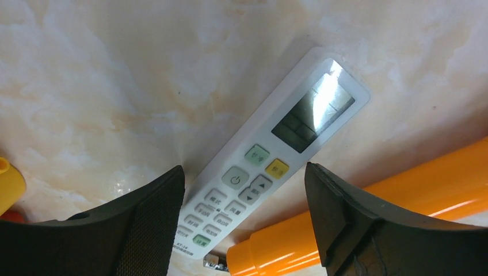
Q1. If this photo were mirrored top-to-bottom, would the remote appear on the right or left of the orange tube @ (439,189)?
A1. Left

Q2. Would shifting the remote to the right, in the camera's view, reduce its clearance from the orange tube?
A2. Yes

